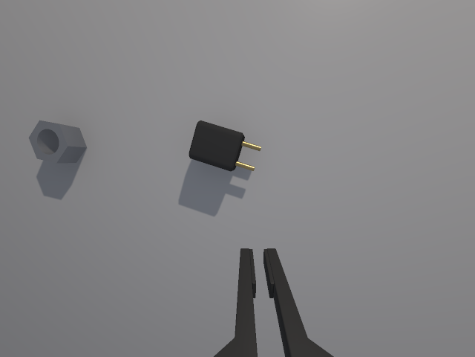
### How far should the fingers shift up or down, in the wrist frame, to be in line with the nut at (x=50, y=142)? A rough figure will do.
0.06 meters up

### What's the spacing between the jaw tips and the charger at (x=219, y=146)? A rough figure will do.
0.09 meters

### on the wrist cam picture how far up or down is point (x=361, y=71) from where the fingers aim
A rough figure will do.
0.12 meters up

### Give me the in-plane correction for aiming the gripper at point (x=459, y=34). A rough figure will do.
0.17 meters right / 0.14 meters up

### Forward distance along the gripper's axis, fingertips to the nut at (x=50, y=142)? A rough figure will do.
0.10 meters

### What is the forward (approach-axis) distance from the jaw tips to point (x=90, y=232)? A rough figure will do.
0.09 meters

